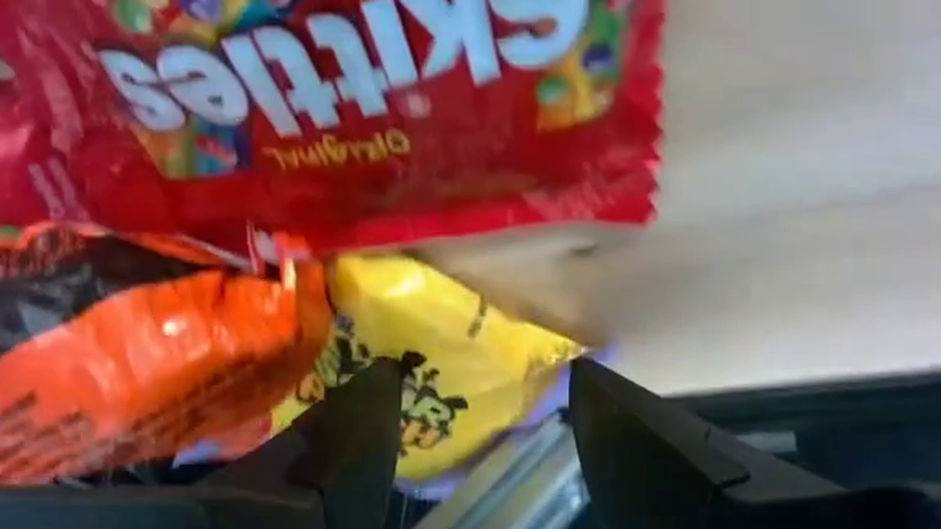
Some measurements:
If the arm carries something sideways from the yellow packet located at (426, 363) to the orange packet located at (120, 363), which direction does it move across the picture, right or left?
Left.
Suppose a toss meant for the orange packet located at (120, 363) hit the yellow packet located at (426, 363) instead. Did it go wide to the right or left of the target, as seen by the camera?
Right.
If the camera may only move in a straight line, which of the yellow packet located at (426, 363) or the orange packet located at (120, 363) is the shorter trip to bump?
The orange packet.
